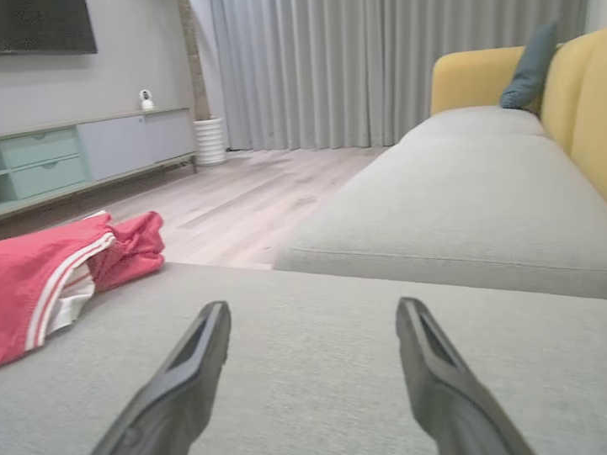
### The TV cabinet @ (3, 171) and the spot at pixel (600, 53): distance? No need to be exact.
243 cm

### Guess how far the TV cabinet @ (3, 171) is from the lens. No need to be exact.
203 cm

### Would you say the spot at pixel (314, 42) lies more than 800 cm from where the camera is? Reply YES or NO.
NO

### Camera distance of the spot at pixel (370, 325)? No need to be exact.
35 cm

